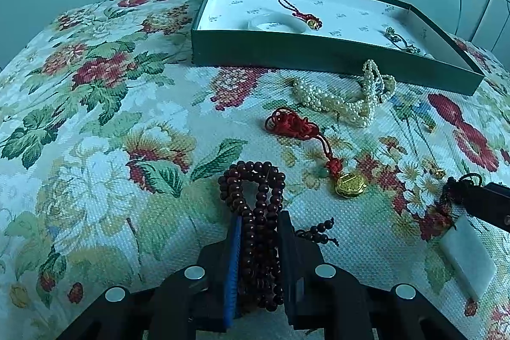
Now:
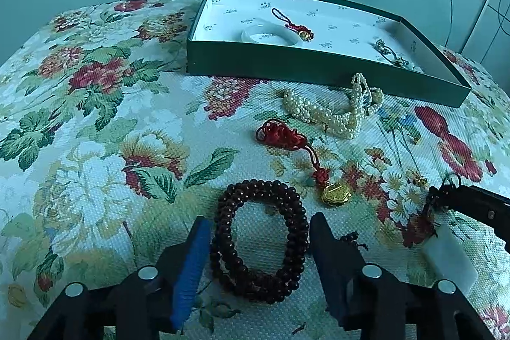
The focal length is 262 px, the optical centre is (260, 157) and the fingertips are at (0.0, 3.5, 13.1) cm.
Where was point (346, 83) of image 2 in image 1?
[357, 71]
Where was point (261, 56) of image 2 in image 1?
[268, 44]
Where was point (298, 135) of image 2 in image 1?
[310, 124]
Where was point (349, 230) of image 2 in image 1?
[364, 222]
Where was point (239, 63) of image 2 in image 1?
[246, 52]
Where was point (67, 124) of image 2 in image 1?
[71, 120]
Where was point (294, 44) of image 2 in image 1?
[302, 32]
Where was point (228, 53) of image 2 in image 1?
[235, 42]
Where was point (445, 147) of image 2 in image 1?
[460, 135]
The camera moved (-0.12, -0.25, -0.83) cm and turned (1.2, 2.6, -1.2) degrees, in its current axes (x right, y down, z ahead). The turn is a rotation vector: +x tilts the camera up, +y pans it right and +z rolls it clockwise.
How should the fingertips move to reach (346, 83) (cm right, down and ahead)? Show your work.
In image 1: (357, 71)
Lens distortion: too large to triangulate
Depth by eye ≈ 23.7 cm
Right of the camera ≈ 8.4 cm
Down from the camera ≈ -7.1 cm
Offset = (right, down, depth) - fingertips = (8.4, -7.1, 23.7) - (0.0, 3.5, 13.1) = (8.4, -10.6, 10.6) cm
Between the fingers? no
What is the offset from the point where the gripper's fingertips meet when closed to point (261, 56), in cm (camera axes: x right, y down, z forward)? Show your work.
In image 1: (268, 44)
Lens distortion: small
Without the rotation = (268, 44) rotated by (-1.2, -2.6, 1.2) degrees = (258, 51)
Shift in y = 51 - 56 = -5 px, too small to triangulate
Depth by eye ≈ 21.1 cm
Right of the camera ≈ 0.1 cm
Down from the camera ≈ -8.6 cm
Offset = (right, down, depth) - fingertips = (0.1, -8.6, 21.1) - (0.0, 3.5, 13.1) = (0.1, -12.1, 8.0) cm
Between the fingers? no
